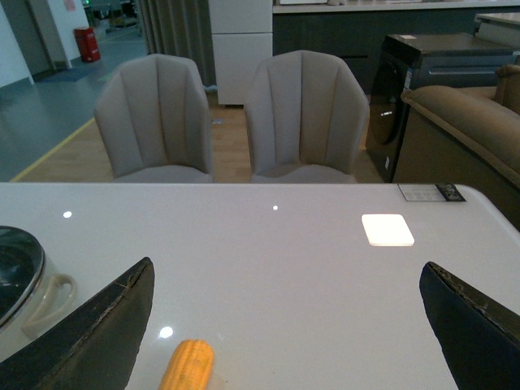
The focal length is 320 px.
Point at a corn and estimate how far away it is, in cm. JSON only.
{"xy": [188, 370], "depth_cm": 36.1}
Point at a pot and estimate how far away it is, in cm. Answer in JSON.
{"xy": [36, 294], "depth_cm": 36.9}
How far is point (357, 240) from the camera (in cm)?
63.8
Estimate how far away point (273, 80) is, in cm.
117.9
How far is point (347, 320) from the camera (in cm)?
48.1
